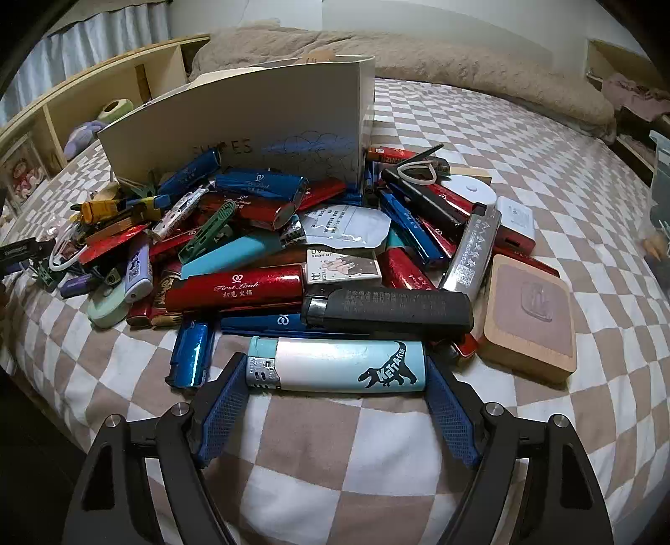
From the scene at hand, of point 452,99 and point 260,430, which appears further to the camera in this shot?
point 452,99

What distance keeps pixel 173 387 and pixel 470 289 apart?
16.9 cm

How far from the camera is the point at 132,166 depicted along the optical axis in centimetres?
19.8

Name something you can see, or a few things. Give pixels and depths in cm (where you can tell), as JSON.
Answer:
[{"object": "beige blanket", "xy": [419, 54]}, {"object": "cream cardboard box", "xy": [251, 121], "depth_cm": 16.4}, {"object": "wooden-edged square coaster", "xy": [530, 314], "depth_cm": 11.3}]

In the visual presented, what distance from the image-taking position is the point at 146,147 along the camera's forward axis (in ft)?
0.59

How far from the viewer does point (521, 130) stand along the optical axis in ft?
1.34

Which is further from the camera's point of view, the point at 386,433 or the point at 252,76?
the point at 252,76

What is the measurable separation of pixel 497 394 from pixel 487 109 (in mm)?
741

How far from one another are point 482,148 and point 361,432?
396 mm

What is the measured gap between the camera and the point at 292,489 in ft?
0.27

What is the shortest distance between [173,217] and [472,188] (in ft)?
0.82

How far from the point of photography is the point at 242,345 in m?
0.12

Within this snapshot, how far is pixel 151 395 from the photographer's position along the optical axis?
0.338 feet

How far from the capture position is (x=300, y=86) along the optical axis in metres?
0.14

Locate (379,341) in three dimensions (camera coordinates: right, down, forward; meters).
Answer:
(0.019, 0.024, 0.113)

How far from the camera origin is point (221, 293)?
0.12 metres

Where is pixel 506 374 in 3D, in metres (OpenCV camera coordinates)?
(0.086, 0.044, 0.105)

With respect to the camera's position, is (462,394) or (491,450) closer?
(491,450)
